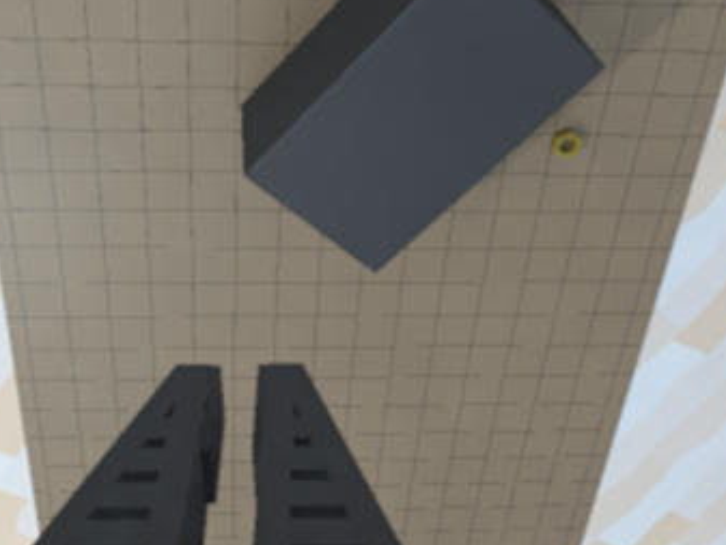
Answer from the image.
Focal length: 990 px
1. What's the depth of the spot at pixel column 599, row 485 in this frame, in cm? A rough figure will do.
50 centimetres.
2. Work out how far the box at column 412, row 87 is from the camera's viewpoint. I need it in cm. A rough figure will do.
30 centimetres.
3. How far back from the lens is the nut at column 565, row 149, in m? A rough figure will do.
0.38 metres.
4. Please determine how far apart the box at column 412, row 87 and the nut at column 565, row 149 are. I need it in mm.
100 millimetres.
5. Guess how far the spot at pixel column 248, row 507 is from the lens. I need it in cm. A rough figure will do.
47 centimetres.
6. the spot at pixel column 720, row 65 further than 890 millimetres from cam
No.
